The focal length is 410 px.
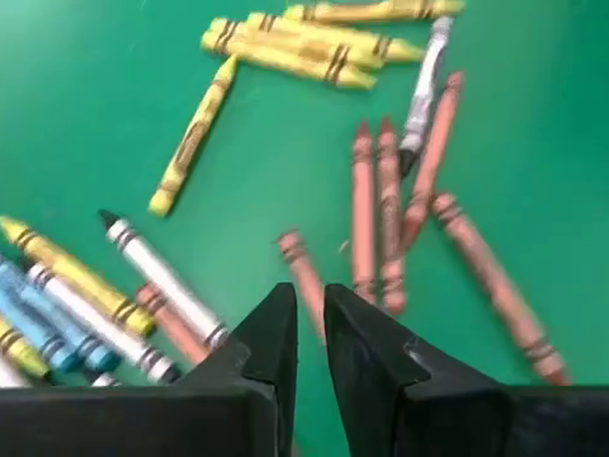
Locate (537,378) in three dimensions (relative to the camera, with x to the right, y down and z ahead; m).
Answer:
(0.086, 0.056, 0.159)

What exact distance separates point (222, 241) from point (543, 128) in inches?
6.09

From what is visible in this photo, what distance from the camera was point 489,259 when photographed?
0.169m

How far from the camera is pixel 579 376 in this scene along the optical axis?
0.523 feet

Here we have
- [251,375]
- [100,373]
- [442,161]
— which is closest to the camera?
[251,375]

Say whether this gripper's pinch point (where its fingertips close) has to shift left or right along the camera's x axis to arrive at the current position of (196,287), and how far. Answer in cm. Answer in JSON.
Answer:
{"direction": "left", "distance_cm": 4.7}

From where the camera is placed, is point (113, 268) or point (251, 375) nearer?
point (251, 375)

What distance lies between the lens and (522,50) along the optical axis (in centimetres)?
21.1

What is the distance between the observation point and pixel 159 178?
0.189m

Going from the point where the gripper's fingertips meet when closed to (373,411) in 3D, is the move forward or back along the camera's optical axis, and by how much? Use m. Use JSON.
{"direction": "back", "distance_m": 0.041}

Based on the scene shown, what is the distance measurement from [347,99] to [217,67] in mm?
69

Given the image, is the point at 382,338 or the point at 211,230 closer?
the point at 382,338

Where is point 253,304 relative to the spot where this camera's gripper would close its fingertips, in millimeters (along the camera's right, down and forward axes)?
(-23, 11, 59)

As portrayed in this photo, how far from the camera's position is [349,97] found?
0.666ft

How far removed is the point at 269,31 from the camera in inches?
8.36

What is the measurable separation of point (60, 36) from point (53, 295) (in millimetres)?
151

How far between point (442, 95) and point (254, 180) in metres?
0.097

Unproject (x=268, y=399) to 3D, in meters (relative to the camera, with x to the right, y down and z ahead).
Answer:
(-0.004, 0.018, 0.043)

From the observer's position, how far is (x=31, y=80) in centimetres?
21.1

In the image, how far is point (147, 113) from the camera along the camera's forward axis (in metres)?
0.202

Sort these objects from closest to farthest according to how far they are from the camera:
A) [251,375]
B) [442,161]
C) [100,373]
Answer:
[251,375]
[100,373]
[442,161]

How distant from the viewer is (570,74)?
206mm

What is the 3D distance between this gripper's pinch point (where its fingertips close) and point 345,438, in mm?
72

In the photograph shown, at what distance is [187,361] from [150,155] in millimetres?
99

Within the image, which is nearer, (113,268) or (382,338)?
(382,338)

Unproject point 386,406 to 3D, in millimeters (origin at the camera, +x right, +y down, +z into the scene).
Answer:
(12, 27, 63)
